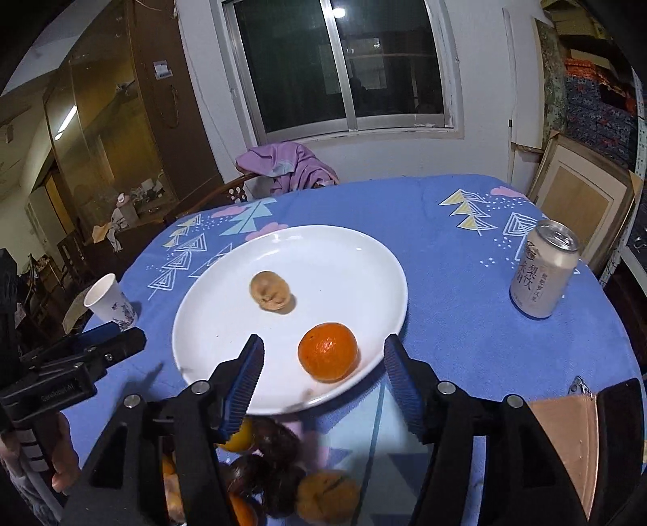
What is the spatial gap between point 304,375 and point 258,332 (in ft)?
0.25

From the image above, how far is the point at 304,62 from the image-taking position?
964 mm

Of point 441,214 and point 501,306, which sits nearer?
point 501,306

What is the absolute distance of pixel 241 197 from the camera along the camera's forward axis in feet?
3.60

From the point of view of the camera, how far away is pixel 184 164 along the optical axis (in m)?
1.02

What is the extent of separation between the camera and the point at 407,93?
3.251 feet

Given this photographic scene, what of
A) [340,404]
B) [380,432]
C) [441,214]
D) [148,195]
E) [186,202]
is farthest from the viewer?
[148,195]

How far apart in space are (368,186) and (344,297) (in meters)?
0.30

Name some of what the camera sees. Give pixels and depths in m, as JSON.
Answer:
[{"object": "orange", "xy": [327, 352], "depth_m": 0.173}]

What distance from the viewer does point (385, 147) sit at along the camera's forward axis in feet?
3.67

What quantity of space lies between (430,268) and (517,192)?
32.3 cm

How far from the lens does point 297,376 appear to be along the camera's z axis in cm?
20.4

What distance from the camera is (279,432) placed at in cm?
14.7

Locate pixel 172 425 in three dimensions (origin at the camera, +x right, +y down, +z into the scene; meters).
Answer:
(-0.051, 0.050, 0.061)

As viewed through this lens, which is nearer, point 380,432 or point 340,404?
point 380,432

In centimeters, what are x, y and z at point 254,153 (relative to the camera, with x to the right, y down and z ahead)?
(-32.0, -55.4, 99.8)

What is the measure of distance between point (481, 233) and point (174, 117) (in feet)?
4.35

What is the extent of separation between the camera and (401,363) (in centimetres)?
9.3
